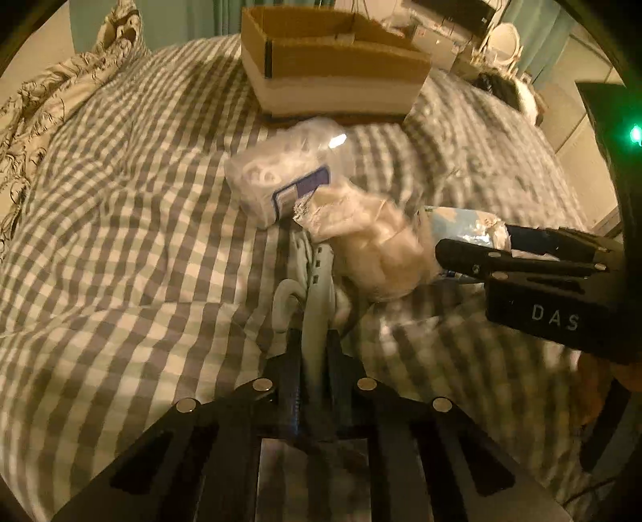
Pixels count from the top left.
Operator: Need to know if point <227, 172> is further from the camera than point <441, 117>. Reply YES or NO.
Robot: NO
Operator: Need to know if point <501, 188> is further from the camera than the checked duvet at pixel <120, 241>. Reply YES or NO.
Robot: YES
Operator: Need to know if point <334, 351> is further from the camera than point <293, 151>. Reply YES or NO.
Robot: NO
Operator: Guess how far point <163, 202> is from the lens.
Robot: Roughly 17.1 cm from the viewpoint.
